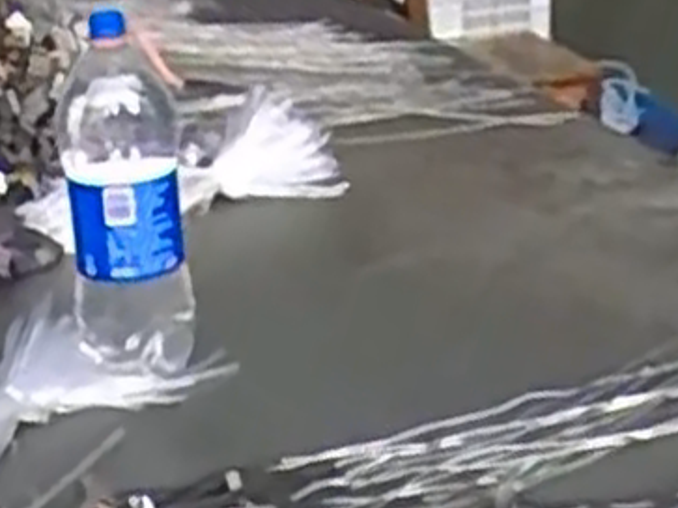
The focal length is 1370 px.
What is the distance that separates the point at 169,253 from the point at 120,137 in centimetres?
10.8

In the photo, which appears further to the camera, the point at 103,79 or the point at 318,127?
the point at 318,127

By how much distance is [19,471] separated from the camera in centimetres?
108.3

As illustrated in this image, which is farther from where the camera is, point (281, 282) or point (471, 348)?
point (281, 282)

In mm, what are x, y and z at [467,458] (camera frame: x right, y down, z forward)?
(99, 157, 1063)

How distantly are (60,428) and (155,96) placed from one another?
29.0 cm

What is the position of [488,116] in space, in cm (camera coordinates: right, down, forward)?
(20.6, -19.0, 189.6)

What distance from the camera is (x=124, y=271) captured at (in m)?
1.175

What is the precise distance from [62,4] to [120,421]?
3.979 ft

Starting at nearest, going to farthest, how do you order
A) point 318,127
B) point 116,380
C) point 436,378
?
1. point 116,380
2. point 436,378
3. point 318,127

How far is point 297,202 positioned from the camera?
1653mm

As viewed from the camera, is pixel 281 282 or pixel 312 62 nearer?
pixel 281 282

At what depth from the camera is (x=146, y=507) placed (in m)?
0.965

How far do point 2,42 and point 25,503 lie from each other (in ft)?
3.482

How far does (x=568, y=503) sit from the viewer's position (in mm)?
995

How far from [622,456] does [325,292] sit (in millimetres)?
623

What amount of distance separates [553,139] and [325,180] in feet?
1.235

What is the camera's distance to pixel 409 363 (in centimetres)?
155.8

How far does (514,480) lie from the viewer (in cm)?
103.1

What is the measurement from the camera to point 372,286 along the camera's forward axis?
62.21 inches

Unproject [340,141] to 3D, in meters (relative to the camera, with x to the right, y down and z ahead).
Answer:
(0.002, -0.164, 1.979)

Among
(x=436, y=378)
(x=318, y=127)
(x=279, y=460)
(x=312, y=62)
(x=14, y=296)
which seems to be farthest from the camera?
(x=312, y=62)

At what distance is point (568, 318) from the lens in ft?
4.907
